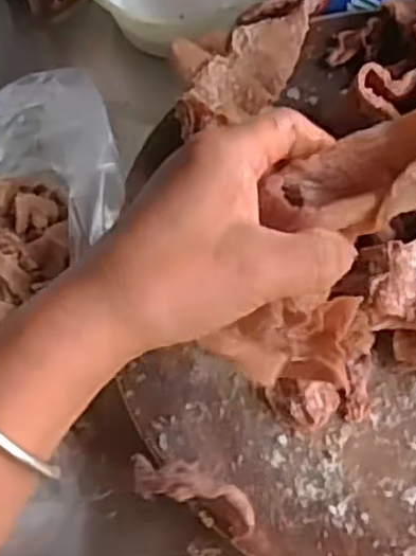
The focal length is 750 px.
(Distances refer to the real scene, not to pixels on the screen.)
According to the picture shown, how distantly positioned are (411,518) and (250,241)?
0.921ft

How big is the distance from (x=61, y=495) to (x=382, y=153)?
335 millimetres

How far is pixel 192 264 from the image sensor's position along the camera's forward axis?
0.260 meters

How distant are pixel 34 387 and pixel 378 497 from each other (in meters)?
0.294

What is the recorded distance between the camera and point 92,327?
0.834 ft

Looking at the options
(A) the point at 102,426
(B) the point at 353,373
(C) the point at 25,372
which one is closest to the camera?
(C) the point at 25,372

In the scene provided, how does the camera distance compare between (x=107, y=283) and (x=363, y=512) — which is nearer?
(x=107, y=283)

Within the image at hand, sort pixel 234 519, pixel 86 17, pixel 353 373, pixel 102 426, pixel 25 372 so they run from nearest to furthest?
1. pixel 25 372
2. pixel 234 519
3. pixel 353 373
4. pixel 102 426
5. pixel 86 17

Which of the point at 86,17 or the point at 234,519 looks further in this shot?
the point at 86,17

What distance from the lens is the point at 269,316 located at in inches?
11.67

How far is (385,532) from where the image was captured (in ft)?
1.524

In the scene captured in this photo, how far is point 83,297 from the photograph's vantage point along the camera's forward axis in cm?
25.4

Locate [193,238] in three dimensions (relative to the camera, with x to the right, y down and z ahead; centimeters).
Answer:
(-0.5, -1.3, 26.2)

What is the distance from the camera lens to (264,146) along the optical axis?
0.285m

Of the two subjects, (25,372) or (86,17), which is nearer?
(25,372)

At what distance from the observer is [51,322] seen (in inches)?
9.93

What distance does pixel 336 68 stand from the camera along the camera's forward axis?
0.599 meters

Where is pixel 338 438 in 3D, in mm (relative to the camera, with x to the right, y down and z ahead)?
(84, 104, 489)

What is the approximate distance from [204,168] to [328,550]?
28.5 centimetres

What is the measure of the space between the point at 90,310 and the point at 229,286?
49mm

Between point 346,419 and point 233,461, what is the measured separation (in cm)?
8.0

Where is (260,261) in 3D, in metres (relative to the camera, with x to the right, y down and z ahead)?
(0.018, -0.006, 0.267)

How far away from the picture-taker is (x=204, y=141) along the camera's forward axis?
0.908 feet
